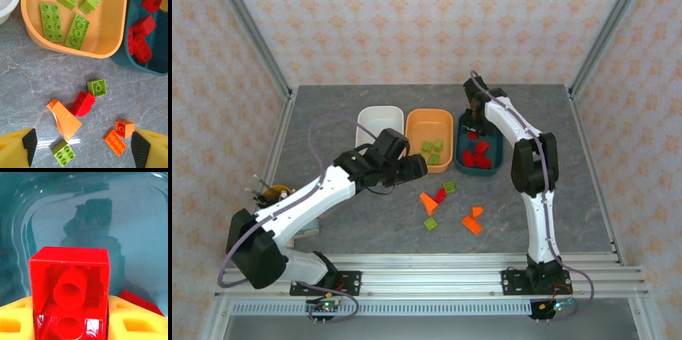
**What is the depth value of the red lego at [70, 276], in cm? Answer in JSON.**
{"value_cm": 7.0}

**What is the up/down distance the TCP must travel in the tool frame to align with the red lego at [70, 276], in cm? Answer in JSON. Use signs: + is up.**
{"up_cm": 2.8}

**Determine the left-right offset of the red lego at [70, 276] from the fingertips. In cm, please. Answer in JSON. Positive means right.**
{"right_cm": -0.2}

